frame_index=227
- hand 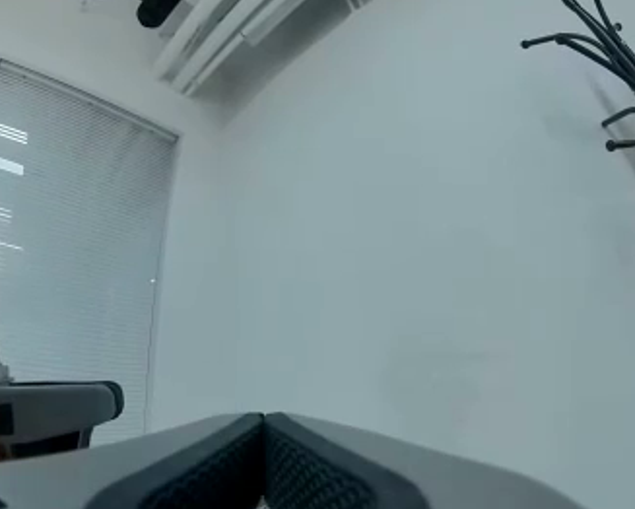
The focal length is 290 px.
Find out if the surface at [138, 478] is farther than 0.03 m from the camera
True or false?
true
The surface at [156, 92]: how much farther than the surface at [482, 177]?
0.78 m
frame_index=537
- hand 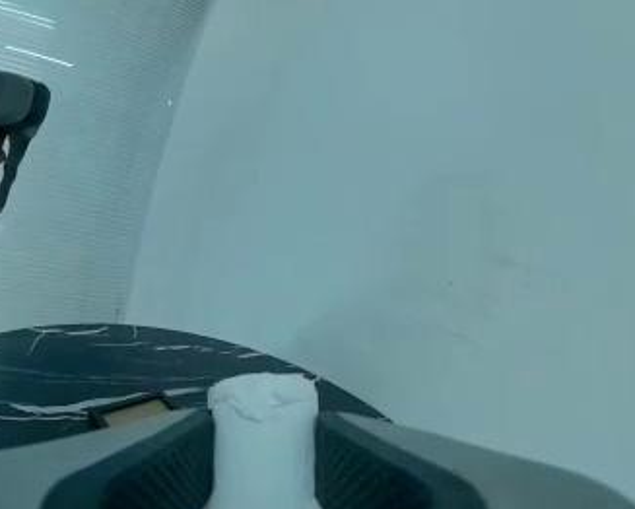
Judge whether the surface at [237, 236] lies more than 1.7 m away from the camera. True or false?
false
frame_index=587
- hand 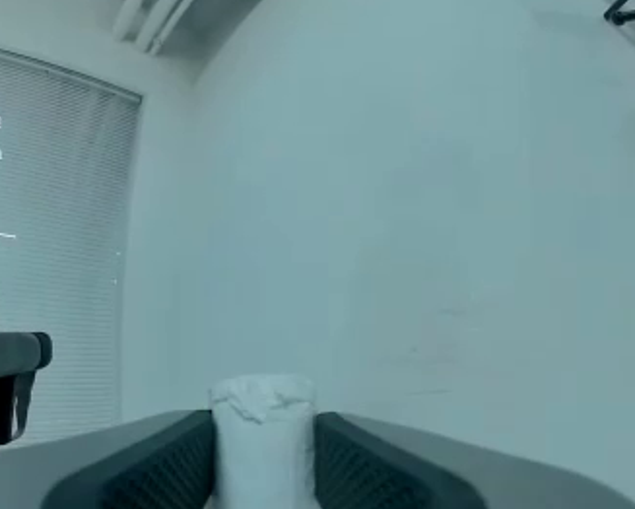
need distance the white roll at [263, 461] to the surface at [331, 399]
0.65 m
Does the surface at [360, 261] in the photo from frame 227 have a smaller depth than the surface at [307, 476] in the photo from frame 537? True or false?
false
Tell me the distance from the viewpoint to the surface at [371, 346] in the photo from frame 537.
0.62 m
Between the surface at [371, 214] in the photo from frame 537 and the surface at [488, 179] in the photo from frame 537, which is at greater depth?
the surface at [371, 214] in the photo from frame 537
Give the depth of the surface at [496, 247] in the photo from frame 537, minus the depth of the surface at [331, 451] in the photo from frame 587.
0.40 m
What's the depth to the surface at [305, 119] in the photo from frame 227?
1.30 m
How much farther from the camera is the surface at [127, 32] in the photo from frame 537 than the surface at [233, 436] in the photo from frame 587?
0.75 m
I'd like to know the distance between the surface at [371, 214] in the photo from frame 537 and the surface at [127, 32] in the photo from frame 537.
1.15 m
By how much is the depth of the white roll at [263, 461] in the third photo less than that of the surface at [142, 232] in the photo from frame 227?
1.16 m
